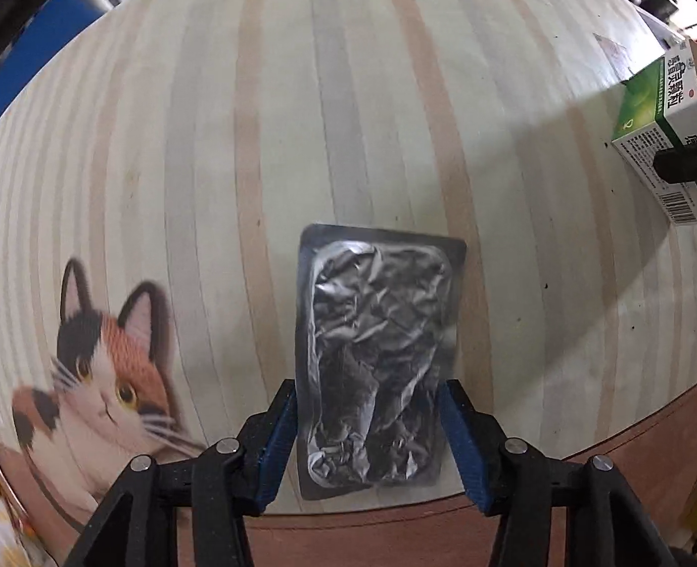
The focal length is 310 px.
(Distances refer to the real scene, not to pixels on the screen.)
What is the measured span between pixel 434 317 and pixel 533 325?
0.164 ft

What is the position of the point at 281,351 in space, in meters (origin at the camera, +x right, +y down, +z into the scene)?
(-0.028, 0.028, 0.126)

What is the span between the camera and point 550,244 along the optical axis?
124 millimetres

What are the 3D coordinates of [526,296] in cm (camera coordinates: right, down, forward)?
(8.0, 0.5, 12.4)

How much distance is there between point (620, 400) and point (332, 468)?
0.556ft

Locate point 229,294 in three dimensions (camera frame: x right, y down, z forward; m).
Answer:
(-0.052, 0.004, 0.128)

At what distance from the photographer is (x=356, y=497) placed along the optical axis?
128mm

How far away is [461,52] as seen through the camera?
0.12 metres

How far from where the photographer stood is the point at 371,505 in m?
0.13

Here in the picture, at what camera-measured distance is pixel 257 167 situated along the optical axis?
0.13 meters

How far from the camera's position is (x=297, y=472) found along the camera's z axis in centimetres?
12.8

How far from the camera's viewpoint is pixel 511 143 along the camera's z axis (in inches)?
4.87

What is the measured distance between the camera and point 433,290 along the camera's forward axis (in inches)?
4.92

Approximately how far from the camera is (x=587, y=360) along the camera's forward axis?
12.1 cm

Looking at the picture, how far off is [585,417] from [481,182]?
0.451 ft

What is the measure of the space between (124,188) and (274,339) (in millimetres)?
120

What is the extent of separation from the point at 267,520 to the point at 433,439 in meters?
0.11

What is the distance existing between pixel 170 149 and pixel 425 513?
232 mm
